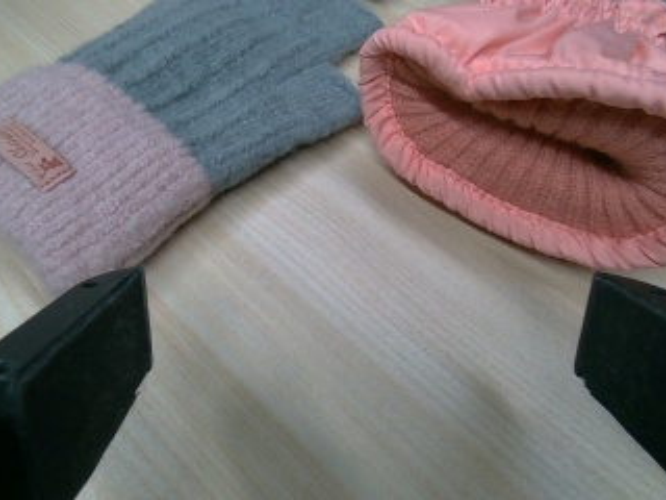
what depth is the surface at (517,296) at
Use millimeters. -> 131
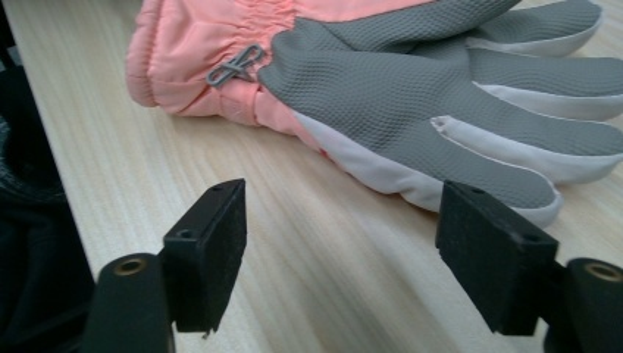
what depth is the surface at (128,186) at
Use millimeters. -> 157
